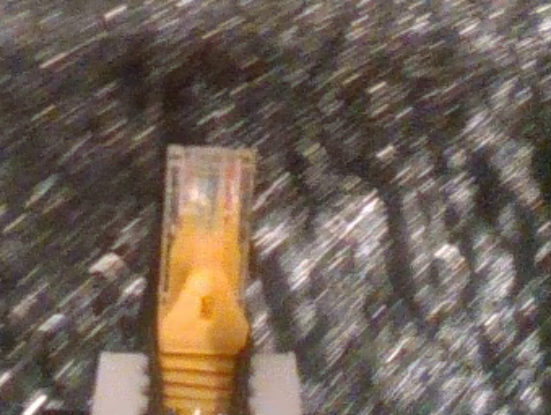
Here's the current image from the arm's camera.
point (347, 355) camera distance	21.3 centimetres
sensor-to-point (542, 90) distance	19.6 centimetres
farther-by point (234, 103) vs point (210, 290)	5.6 centimetres
point (545, 410) depth estimate	22.6 centimetres
estimated depth of point (363, 93)	19.1 centimetres
depth of point (408, 381)	21.8 centimetres
measured distance point (210, 290) to point (542, 90)	9.3 centimetres
